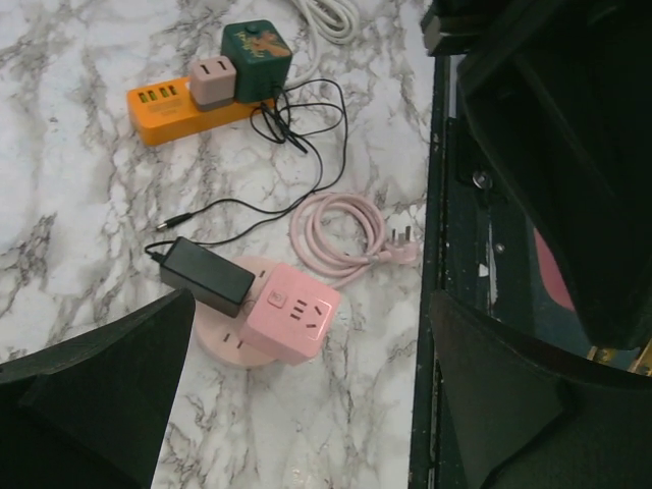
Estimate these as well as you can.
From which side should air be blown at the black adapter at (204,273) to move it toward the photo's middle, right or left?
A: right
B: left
B: left
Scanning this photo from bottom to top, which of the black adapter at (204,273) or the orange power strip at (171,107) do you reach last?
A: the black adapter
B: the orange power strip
B: the orange power strip
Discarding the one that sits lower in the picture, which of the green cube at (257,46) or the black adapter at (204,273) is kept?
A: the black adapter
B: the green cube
B: the green cube
